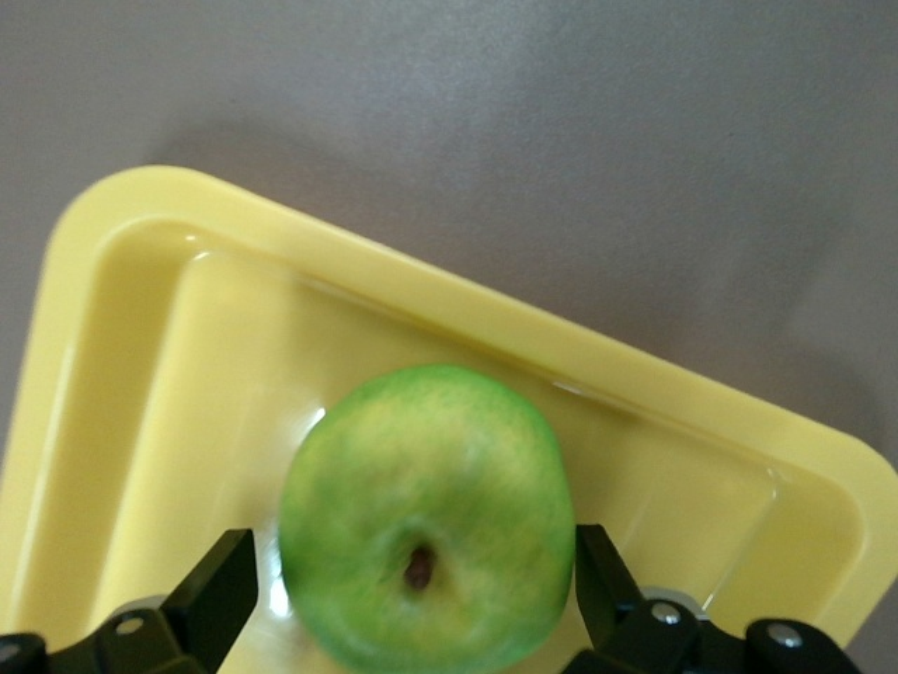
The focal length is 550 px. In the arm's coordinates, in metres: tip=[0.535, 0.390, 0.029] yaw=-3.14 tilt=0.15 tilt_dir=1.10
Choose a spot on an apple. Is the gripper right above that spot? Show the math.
Apple: at (425, 525)
Going straight down, the gripper lands at: (416, 537)
Error right in the image ≈ 0.007 m
Error up in the image ≈ 0.027 m
Image right, in the arm's axes = (cos(yaw), sin(yaw)) = (cos(-3.14), sin(-3.14)) = (-1.000, -0.002)
Image up, in the arm's axes = (-sin(yaw), cos(yaw)) = (0.002, -1.000)
Move = error right × image right + error up × image up = 0.007 × (-1.000, -0.002) + 0.027 × (0.002, -1.000) = (-0.007, -0.027) m
New position = tip + move = (0.535, 0.390) + (-0.007, -0.027) = (0.528, 0.363) m
Distance to move = √((-0.007)² + (-0.027)²) = 0.028 m
Lined up (within 0.02 m)? 0.028 ≥ 0.02, so no
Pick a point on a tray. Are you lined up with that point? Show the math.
Tray: at (206, 315)
Going straight down, the gripper lands at: (416, 537)
Error right in the image ≈ -0.070 m
Error up in the image ≈ 0.063 m
Image right, in the arm's axes = (cos(yaw), sin(yaw)) = (cos(-3.14), sin(-3.14)) = (-1.000, -0.002)
Image up, in the arm's axes = (-sin(yaw), cos(yaw)) = (0.002, -1.000)
Move = error right × image right + error up × image up = -0.070 × (-1.000, -0.002) + 0.063 × (0.002, -1.000) = (0.070, -0.063) m
New position = tip + move = (0.535, 0.390) + (0.070, -0.063) = (0.605, 0.327) m
Distance to move = √(0.070² + (-0.063)²) = 0.094 m
Lined up (within 0.02 m)? 0.094 ≥ 0.02, so no
